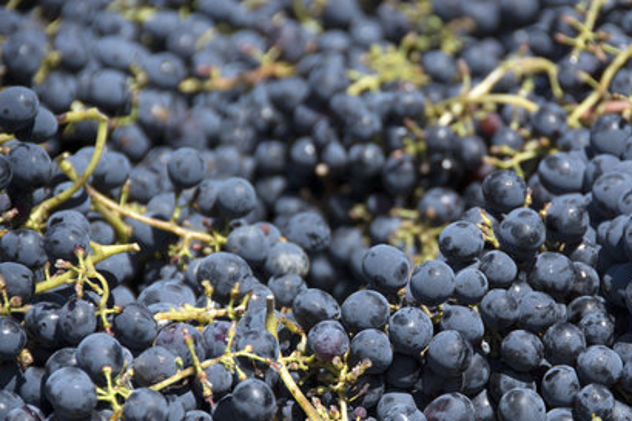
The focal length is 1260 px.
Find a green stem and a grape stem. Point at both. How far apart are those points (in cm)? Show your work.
Green stem: at (68, 167), depth ~ 35.1 cm
Grape stem: at (154, 221), depth ~ 35.8 cm
Difference in the image plane ~ 2.7 cm
Depth difference = 35.8 - 35.1 = 0.7 cm
Straight-line distance = sqrt(difference in the image plane**2 + depth difference**2) = sqrt(2.7**2 + 0.7**2) = 2.8 cm
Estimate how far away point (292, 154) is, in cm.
41.9
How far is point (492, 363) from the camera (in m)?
0.334
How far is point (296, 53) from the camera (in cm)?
43.7
